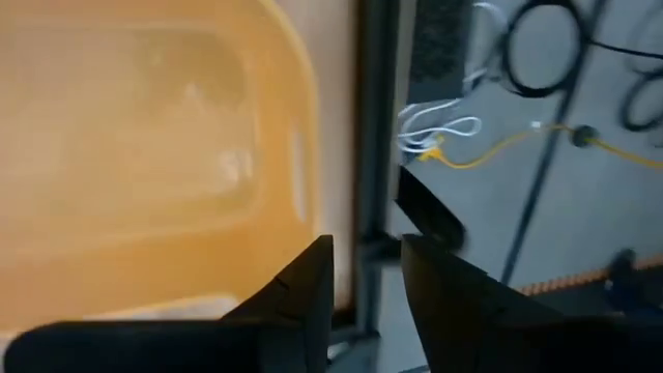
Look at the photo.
Which lies at a shorter distance from the camera: the point at (148,39) or the point at (499,142)?
the point at (148,39)

What distance separates the point at (415,300) from the camera?
89 millimeters

how far away is the point at (512,200) from the camera in this shot
1205 millimeters

Which of the point at (547,206) and the point at (299,116) is at the front, depth-wise?
the point at (299,116)

Camera distance of the point at (157,171)?
173 millimeters

